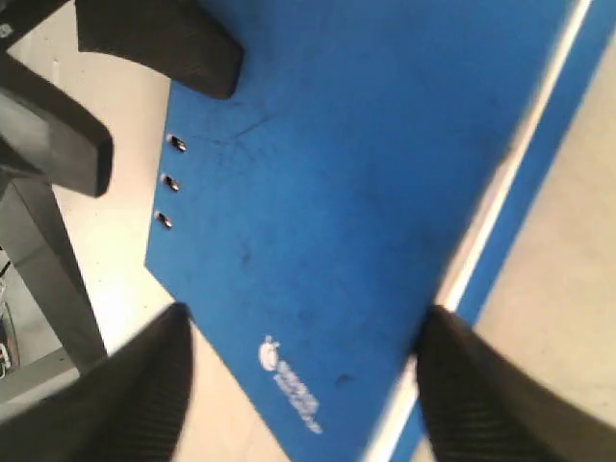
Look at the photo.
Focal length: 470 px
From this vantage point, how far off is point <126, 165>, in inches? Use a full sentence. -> From the viewpoint of this photo, point <126, 165> is 11.8 in away.
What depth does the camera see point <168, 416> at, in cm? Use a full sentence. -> The camera is separated from point <168, 416> by 7.9 cm.
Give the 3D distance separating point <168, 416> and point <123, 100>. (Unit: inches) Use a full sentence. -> The distance from point <168, 416> to point <123, 100> is 10.1 in.
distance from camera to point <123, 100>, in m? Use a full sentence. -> Point <123, 100> lies at roughly 0.295 m from the camera.
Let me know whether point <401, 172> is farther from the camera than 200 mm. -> no
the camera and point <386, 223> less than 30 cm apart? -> yes
